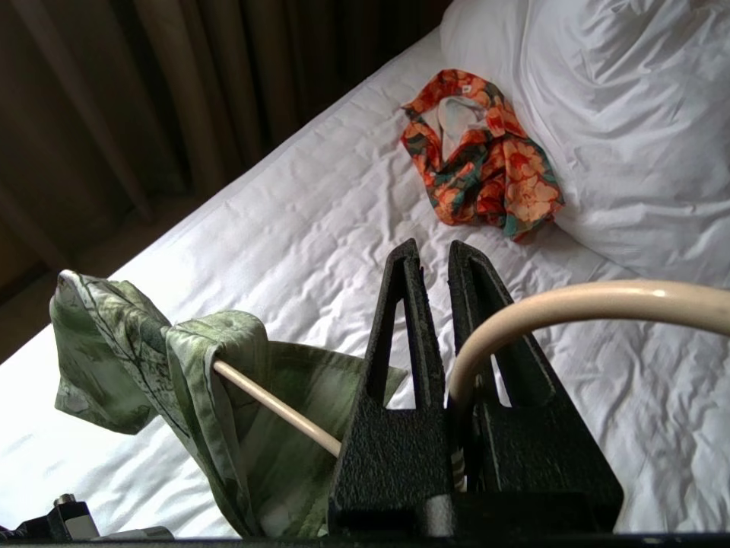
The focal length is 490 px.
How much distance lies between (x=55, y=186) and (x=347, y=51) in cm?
116.0

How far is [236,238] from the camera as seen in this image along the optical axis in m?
0.941

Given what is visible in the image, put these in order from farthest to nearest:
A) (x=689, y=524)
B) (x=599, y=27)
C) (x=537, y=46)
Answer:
(x=537, y=46) > (x=599, y=27) > (x=689, y=524)

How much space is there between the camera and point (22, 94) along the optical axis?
1511 millimetres

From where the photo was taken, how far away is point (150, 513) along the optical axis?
0.680m

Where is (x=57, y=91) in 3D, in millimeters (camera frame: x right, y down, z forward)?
(-940, -559, 1562)

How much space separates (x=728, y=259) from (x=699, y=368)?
195mm

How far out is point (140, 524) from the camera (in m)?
0.671

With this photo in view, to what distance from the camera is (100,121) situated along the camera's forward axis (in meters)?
1.605

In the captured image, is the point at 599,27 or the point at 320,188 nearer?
the point at 599,27

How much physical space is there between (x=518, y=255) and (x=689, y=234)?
0.294 m

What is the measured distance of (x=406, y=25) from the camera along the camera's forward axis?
6.536ft

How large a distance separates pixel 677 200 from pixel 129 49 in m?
1.608

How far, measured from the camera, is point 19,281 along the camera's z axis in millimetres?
1716

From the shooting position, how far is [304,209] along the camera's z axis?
3.234ft

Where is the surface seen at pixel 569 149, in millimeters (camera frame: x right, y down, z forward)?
(384, -233, 891)

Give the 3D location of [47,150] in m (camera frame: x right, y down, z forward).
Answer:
(-1.012, -0.396, 1.632)

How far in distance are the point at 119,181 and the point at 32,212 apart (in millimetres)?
294

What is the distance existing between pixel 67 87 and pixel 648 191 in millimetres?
1597

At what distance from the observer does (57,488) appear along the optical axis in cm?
69.6

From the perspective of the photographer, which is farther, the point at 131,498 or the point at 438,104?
the point at 438,104

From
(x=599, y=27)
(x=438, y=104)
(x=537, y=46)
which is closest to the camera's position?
(x=599, y=27)

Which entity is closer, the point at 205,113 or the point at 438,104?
the point at 438,104
